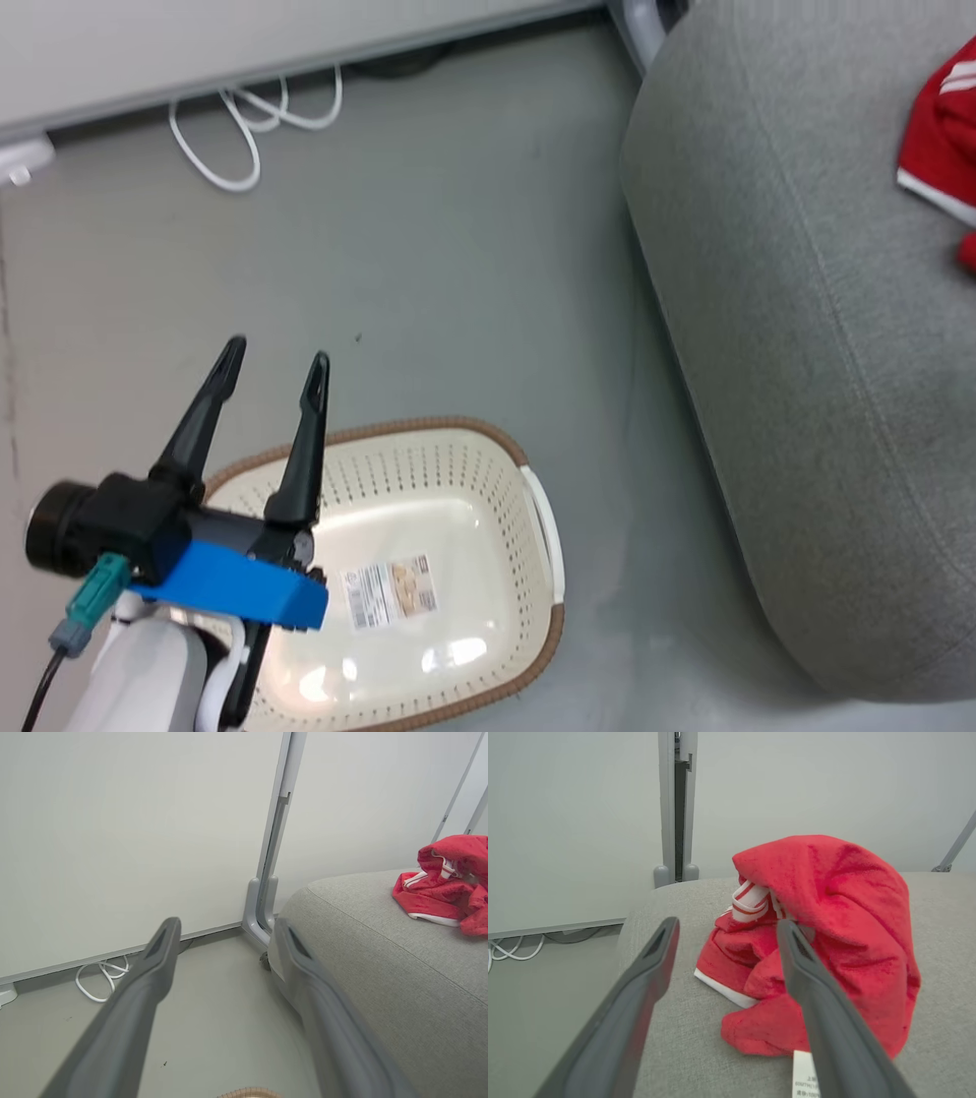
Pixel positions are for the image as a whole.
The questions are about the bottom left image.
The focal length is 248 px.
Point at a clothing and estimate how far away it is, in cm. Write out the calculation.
Pixel: (464, 884)
Endpoints: (457, 926), (485, 836)
Size in pixels = sqrt((485 - 457)^2 + (926 - 836)^2) = 94 px
Real size: about 15.3 cm
Depth = focal length * real size / size in pixels = 248 * 15.3 / 94 = 40.4 cm
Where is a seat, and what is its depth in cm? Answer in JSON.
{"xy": [419, 976], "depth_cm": 34.2}
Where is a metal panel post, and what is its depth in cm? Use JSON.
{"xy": [267, 909], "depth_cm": 87.9}
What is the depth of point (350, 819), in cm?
88.3
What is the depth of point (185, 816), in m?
0.578
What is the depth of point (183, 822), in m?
0.584
